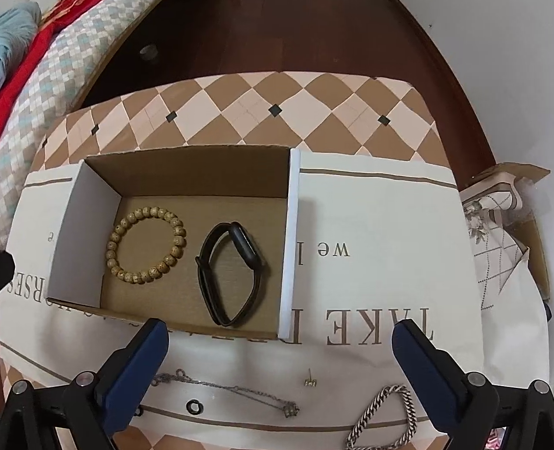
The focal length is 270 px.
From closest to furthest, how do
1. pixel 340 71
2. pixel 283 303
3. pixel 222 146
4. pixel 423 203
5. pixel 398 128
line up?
pixel 283 303 < pixel 222 146 < pixel 423 203 < pixel 398 128 < pixel 340 71

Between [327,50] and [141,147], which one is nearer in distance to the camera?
[141,147]

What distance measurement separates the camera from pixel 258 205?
9.16 inches

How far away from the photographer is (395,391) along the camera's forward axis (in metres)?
0.173

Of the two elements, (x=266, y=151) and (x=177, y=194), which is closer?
(x=266, y=151)

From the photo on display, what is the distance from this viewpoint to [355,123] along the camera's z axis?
0.875 feet

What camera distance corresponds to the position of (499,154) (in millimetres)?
651

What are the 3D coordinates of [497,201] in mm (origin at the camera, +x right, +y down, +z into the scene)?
(473, -60, 436)

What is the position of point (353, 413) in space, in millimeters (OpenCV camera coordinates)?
(61, 148, 169)

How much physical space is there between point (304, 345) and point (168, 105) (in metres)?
0.299

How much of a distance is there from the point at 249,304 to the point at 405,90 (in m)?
0.314

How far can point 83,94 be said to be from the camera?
0.441 m

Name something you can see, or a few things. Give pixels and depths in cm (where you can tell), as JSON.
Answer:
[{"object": "beaded bracelet", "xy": [146, 245]}, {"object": "cream printed cloth", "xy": [377, 252], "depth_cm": 21.6}, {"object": "heavy silver link bracelet", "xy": [386, 420]}, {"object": "black wristband", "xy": [231, 272], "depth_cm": 21.1}, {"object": "open cardboard box", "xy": [193, 174], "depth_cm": 20.7}, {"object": "thin chain necklace", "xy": [234, 390]}]

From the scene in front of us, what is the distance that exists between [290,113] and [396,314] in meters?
0.223

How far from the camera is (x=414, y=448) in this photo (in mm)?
151

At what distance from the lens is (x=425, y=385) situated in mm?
70

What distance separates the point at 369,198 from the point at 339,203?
3.0 centimetres

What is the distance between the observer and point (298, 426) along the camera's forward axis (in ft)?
0.549
